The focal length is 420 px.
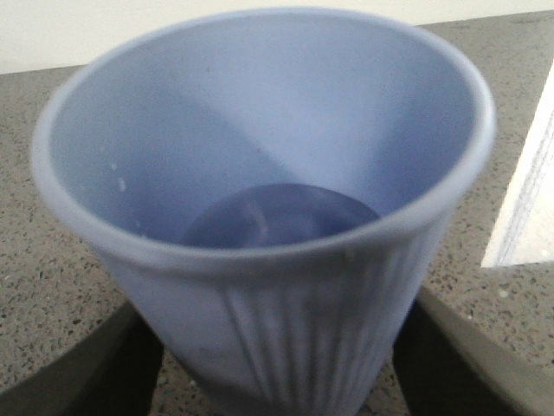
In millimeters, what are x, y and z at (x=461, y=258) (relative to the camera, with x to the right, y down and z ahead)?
(76, 25, 178)

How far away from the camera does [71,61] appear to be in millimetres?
362

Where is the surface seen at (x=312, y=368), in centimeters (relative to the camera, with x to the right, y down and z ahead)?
(0.6, 3.2, 8.1)

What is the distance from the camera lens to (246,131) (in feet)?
0.40

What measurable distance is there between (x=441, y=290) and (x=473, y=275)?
1.6 centimetres

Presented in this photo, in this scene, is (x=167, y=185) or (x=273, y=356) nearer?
(x=273, y=356)

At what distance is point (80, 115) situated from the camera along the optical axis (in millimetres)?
92

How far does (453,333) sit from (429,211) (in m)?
0.04

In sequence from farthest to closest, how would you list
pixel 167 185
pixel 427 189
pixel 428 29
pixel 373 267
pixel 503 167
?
pixel 428 29, pixel 503 167, pixel 167 185, pixel 427 189, pixel 373 267

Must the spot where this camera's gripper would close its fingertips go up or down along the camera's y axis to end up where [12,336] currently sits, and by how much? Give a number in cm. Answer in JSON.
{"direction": "down", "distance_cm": 2.3}

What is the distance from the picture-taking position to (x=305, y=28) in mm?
104

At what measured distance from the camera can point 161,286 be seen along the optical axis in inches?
2.40

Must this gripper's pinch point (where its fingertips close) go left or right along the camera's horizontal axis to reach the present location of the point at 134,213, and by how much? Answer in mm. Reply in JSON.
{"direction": "left", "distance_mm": 37}

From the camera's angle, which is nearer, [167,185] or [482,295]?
[167,185]

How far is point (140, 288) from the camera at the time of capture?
0.214ft

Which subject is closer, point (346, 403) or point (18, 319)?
point (346, 403)

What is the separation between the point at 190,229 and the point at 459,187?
8.4 cm

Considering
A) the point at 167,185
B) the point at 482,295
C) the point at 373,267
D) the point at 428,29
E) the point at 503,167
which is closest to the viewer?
the point at 373,267

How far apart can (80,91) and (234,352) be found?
0.06 metres

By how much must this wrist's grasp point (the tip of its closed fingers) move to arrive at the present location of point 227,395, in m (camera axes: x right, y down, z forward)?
(-0.012, 0.010, -0.026)

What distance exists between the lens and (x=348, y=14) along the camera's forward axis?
0.10 m

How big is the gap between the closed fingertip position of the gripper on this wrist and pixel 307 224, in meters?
0.03

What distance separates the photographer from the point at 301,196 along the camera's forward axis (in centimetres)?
13.4

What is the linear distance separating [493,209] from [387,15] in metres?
0.22

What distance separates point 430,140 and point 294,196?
56 mm

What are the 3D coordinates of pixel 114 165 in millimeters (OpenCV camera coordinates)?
(-39, -8, 99)

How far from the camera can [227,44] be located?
0.11 metres
